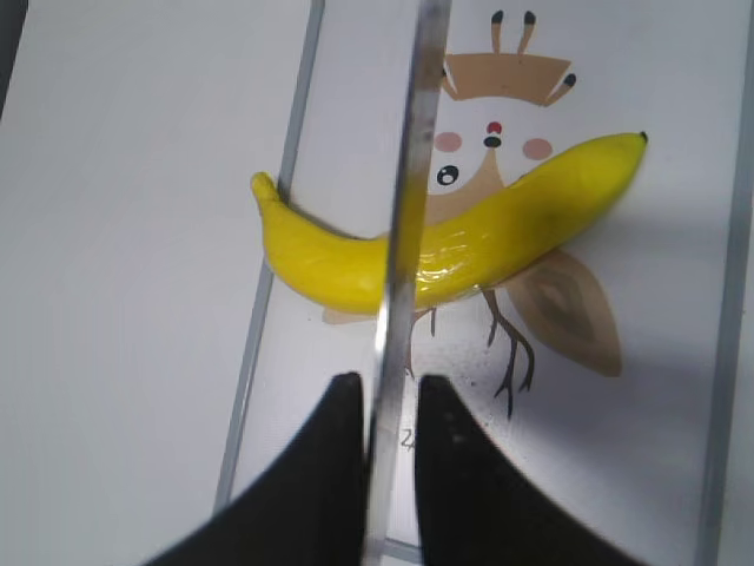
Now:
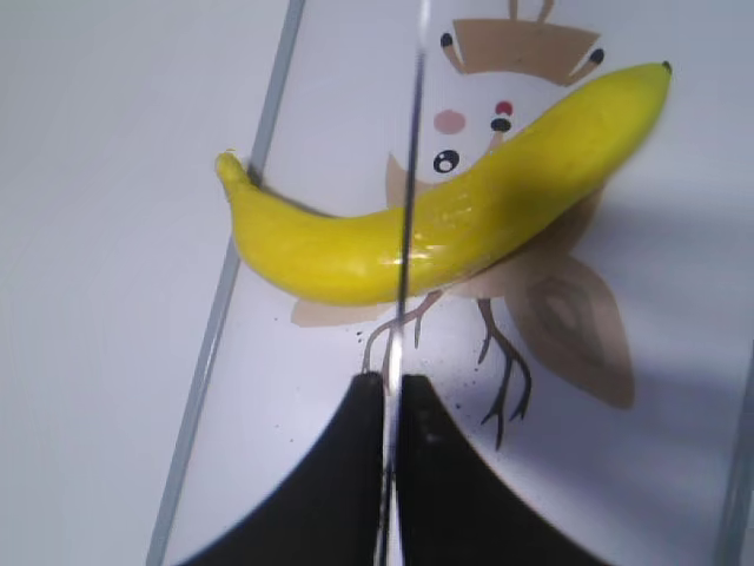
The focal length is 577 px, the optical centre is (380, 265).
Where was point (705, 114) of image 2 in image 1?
[665, 123]
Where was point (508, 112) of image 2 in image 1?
[498, 131]
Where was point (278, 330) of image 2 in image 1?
[312, 330]
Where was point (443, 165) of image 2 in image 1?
[445, 178]
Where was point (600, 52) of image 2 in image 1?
[572, 77]
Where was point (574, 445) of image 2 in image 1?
[574, 409]
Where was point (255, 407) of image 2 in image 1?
[296, 398]
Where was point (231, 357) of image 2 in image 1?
[272, 357]
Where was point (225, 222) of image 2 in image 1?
[259, 240]
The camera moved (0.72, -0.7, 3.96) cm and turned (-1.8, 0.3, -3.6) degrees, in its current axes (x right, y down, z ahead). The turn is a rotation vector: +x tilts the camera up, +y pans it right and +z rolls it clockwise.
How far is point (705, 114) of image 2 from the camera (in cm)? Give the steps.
Match in image 1: (665, 123)
Lens distortion: small
Without the rotation = (665, 123) rotated by (1.8, -0.3, 3.6) degrees = (672, 122)
Shift in x = 672 - 705 = -33 px
Pixels from centre = 672 - 380 = 292 px
Depth = (focal length · move right - pixels from centre · move ahead) / shift = (577 · 0.72 - 292 · 3.96) / (-33) = (415.44 - 1156.32) / (-33) = -740.88 / (-33) = 22.5 cm
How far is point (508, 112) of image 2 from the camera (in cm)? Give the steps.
Match in image 1: (498, 131)
Lens distortion: small
Without the rotation = (498, 131) rotated by (1.8, -0.3, 3.6) degrees = (505, 120)
Shift in y = 120 - 112 = 8 px, too small to triangulate
Depth by eye ≈ 24.6 cm
